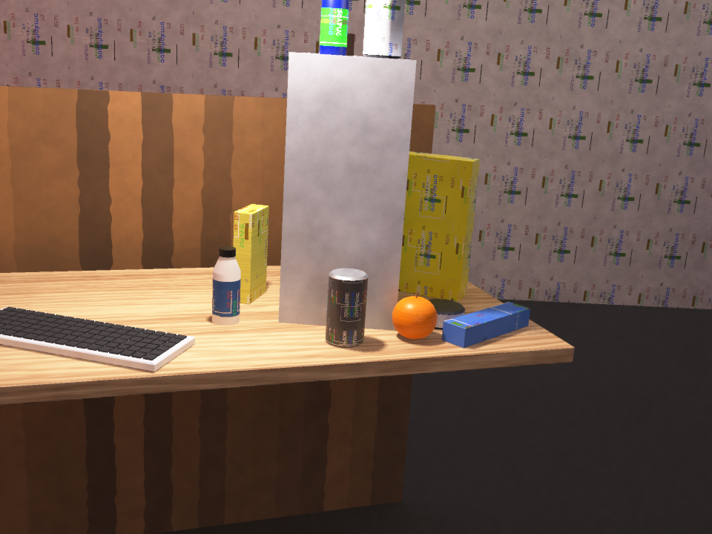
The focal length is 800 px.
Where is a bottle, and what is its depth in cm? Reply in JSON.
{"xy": [226, 288], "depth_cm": 139.1}
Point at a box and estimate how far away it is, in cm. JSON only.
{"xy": [485, 324], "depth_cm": 140.2}
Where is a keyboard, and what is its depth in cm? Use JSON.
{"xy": [90, 339], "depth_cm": 125.6}
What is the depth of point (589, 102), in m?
3.965
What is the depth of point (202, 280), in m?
1.666
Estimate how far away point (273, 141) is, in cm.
184.9
